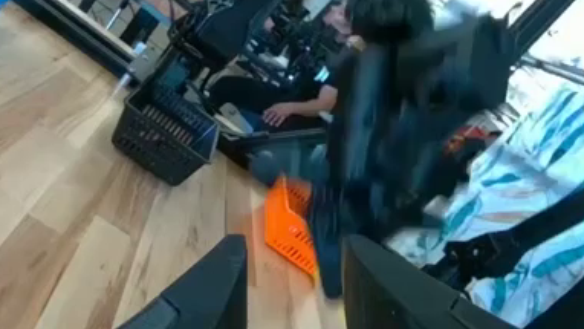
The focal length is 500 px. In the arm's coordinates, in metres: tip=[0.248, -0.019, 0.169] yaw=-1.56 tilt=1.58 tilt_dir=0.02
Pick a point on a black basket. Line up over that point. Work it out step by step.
Black basket: pixel (165, 133)
Going straight down, the gripper lands: below the picture
Error right in the picture ~ -0.037 m
Error up in the picture ~ 0.414 m
Picture right, in the arm's axes = (cos(yaw), sin(yaw)) = (cos(-1.56), sin(-1.56)) = (0.011, -1.000)
Picture up, in the arm's axes = (-sin(yaw), cos(yaw)) = (1.000, 0.011)
Move = error right * picture right + error up * picture up = -0.037 * (0.011, -1.000) + 0.414 * (1.000, 0.011) = (0.414, 0.042) m
Target = tip + move = (0.248, -0.019) + (0.414, 0.042) = (0.662, 0.023) m
Distance to move = sqrt(0.414**2 + 0.042**2) = 0.416 m
Lined up already (within 0.02 m)? 0.416 >= 0.02, so no
